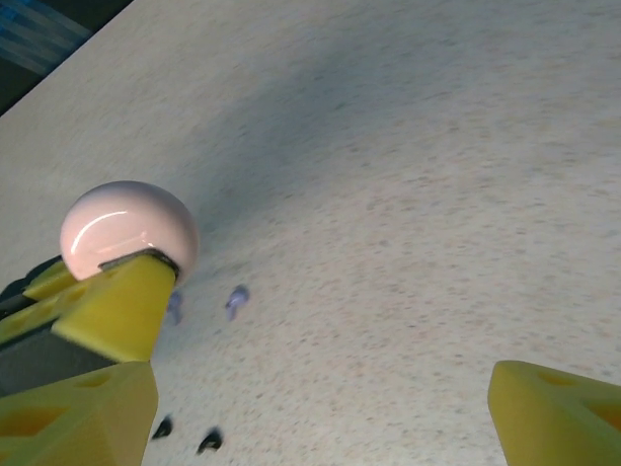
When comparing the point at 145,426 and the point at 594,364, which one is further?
the point at 594,364

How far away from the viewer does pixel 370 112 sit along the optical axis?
0.337 metres

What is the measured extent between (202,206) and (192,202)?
0.049ft

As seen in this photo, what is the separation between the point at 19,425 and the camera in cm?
7.2

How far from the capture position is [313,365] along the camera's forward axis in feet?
1.109

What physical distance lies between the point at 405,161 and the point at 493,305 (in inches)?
5.00

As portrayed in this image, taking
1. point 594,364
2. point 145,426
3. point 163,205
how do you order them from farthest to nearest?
point 594,364
point 163,205
point 145,426

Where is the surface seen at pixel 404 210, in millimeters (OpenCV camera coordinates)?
(75, -18, 313)

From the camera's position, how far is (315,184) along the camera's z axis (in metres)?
0.356

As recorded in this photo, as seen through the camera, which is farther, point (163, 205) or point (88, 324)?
point (163, 205)

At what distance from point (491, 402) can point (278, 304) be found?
0.918ft

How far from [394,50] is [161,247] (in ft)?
0.896

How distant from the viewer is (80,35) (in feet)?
1.853

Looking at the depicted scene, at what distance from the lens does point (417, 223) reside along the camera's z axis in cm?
30.6

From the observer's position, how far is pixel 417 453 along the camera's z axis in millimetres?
288

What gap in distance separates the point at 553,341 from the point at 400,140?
18.2 centimetres

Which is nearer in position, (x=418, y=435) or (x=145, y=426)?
(x=145, y=426)

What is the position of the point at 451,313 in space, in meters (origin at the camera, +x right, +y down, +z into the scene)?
(0.103, 0.059, 0.288)

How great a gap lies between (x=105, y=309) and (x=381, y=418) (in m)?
0.242

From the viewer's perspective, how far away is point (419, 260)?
303 millimetres

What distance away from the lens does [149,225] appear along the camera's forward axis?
0.478ft

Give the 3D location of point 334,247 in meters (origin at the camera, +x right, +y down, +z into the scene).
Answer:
(0.021, 0.013, 0.340)

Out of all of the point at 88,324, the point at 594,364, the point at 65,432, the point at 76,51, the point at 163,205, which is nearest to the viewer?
the point at 65,432
